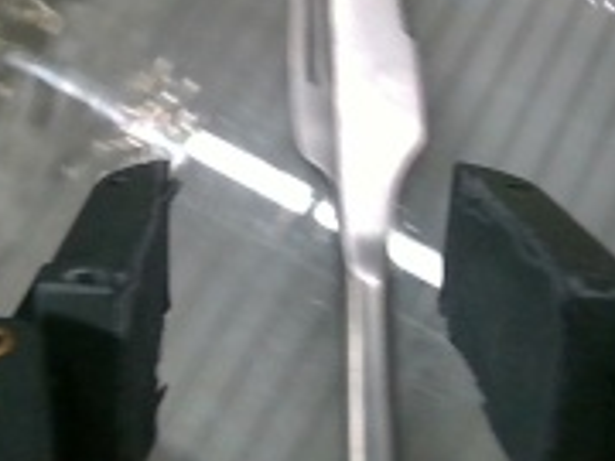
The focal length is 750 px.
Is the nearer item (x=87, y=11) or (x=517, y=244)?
(x=517, y=244)

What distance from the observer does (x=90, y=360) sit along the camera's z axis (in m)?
0.070

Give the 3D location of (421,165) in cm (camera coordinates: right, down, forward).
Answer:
(2.9, -1.7, 19.6)

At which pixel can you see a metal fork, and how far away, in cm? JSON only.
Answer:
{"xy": [363, 162], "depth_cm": 17.9}

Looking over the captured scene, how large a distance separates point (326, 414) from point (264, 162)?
0.065 meters

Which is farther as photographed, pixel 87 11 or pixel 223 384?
pixel 87 11

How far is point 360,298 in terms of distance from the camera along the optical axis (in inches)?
7.30

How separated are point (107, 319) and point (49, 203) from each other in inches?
5.28

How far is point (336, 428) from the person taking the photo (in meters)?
0.178

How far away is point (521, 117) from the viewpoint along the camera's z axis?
20.0 cm

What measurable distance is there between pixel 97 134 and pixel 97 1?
0.044 metres

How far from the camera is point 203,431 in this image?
17.7 cm

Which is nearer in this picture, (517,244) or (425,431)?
(517,244)

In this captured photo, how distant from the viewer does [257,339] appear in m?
0.183

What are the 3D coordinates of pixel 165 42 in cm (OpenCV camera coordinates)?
(-4.1, -5.4, 20.7)

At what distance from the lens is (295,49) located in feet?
0.667

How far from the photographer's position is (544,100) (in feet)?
0.662

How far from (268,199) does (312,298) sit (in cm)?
2.8
